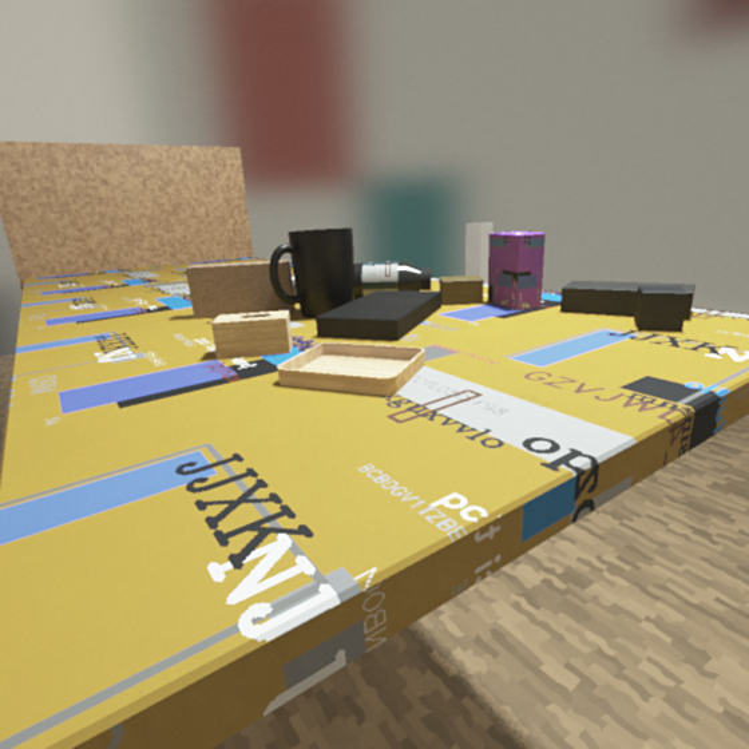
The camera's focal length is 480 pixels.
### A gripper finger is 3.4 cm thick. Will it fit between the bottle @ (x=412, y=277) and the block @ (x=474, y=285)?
no

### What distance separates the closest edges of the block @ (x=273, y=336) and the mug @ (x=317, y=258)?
10.0 cm

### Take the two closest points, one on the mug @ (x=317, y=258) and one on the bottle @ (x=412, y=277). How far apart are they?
3.9 cm

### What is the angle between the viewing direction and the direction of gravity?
72 degrees

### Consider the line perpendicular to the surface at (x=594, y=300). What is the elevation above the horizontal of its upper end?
0 degrees

